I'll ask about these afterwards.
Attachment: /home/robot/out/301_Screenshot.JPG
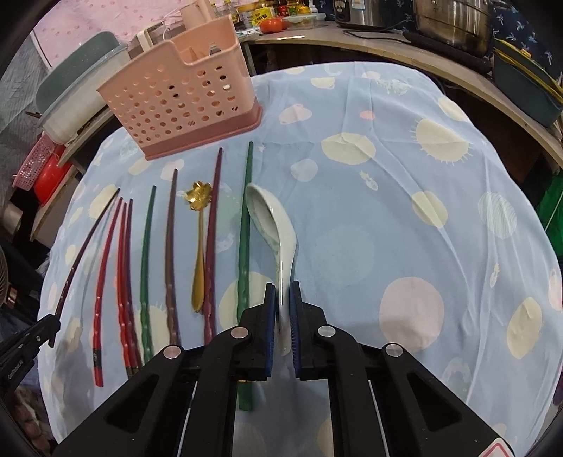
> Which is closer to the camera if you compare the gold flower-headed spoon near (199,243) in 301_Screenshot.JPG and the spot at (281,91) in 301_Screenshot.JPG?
gold flower-headed spoon near (199,243) in 301_Screenshot.JPG
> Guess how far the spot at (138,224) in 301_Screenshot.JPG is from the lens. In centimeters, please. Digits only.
20.3
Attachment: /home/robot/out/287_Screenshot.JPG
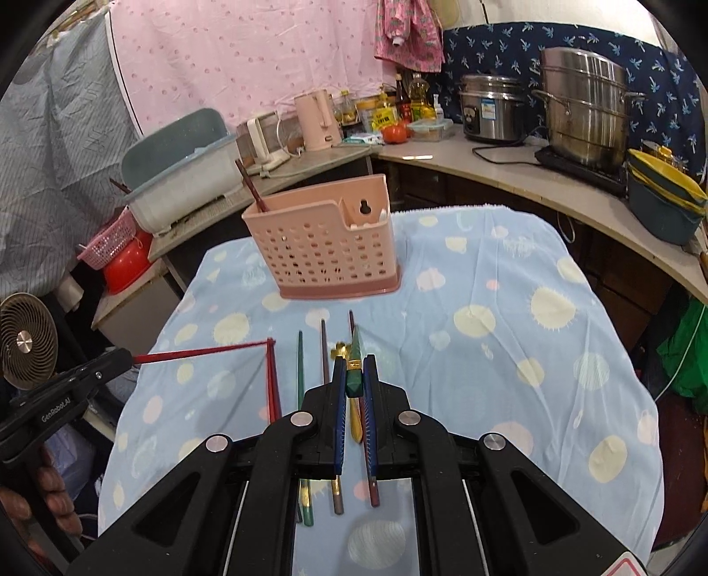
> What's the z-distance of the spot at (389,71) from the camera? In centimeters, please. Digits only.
99.8
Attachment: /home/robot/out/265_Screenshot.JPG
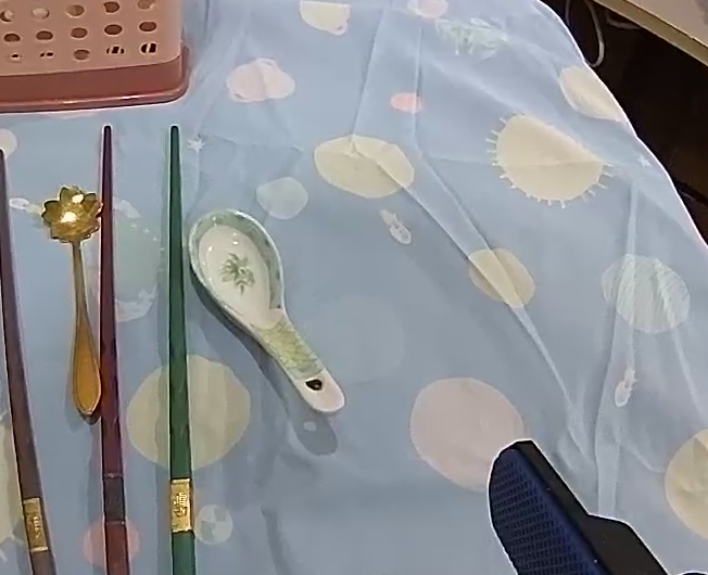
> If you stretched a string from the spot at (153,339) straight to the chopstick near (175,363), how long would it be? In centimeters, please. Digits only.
1.8
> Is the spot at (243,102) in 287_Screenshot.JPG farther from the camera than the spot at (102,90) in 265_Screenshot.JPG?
yes
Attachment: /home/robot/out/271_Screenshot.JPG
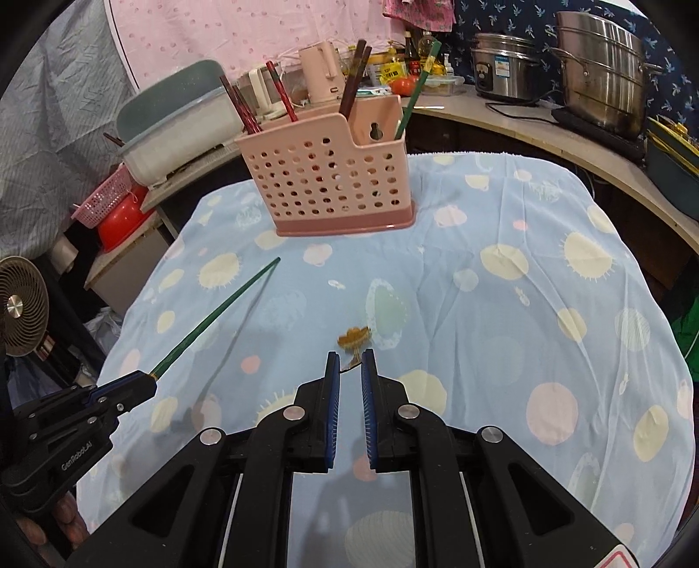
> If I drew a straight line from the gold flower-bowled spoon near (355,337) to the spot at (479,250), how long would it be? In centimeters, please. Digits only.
15.5
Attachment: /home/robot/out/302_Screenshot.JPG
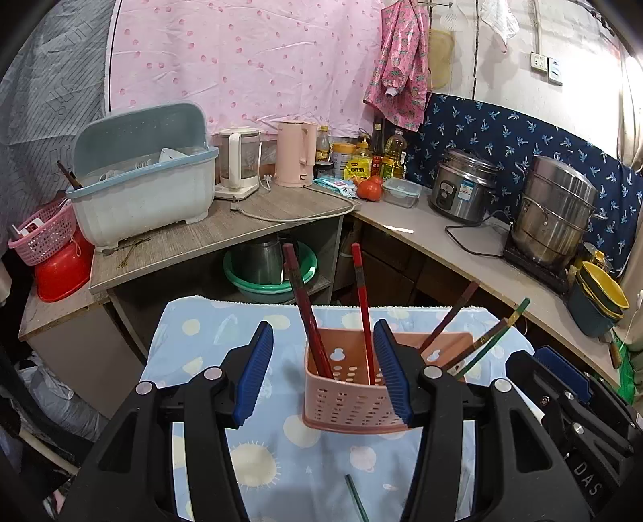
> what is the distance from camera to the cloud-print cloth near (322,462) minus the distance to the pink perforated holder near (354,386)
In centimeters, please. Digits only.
4.0
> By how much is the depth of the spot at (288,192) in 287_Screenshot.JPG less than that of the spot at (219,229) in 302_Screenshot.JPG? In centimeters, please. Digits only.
21.3
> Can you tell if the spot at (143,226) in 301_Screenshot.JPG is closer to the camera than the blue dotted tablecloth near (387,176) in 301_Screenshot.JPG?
no
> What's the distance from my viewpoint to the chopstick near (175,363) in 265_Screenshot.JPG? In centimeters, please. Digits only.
25.2
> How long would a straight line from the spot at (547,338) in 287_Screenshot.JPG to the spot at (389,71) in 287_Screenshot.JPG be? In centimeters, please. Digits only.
137.1
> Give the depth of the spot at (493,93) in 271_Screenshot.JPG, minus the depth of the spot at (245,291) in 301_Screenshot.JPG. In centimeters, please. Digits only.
47.9
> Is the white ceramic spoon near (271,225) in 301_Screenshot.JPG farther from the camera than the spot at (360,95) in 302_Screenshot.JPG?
no
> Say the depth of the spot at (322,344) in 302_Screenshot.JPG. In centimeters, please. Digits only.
24.4
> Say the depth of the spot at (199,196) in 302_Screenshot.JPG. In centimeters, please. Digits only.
54.7
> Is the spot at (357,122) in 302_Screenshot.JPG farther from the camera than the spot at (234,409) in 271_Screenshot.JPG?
yes
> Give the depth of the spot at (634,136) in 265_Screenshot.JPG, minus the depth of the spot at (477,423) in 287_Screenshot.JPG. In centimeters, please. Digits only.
17.1
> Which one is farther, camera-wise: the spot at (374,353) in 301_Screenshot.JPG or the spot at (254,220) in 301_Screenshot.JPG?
spot at (254,220) in 301_Screenshot.JPG
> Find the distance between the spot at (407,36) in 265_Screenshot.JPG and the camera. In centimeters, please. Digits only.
42.5
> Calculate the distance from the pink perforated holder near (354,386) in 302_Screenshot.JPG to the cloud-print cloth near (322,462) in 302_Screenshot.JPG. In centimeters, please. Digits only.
15.1
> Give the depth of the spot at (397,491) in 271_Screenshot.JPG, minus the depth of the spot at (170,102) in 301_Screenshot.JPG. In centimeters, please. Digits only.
-5.0
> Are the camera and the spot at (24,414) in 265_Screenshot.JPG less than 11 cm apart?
no
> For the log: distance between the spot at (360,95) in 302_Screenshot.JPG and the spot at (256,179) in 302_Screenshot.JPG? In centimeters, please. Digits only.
72.2
